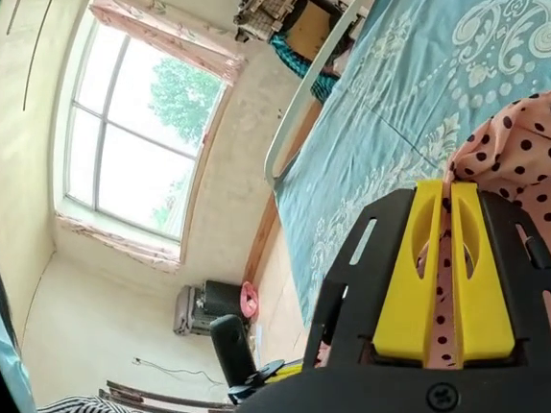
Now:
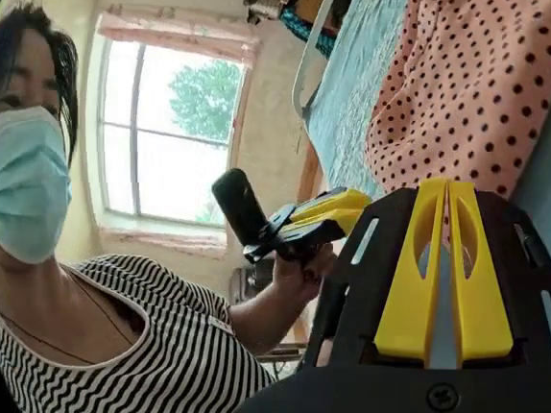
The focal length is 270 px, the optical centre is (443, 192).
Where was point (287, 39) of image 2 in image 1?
[273, 64]
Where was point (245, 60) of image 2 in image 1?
[226, 77]
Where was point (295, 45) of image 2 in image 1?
[280, 71]
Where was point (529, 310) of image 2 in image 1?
on the gripper
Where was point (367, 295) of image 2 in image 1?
on the gripper
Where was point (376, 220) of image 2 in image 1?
on the gripper
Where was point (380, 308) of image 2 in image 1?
on the gripper
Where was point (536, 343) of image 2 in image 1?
on the gripper
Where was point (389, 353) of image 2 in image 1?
on the gripper
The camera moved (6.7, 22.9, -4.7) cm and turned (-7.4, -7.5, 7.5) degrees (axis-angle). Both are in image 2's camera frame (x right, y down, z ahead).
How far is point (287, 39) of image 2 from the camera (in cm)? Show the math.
In image 1: (273, 64)
Lens distortion: too large to triangulate
Depth ≈ 223.7 cm
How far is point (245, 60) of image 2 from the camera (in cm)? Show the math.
In image 1: (226, 77)
Lens distortion: too large to triangulate
Depth ≈ 210.0 cm
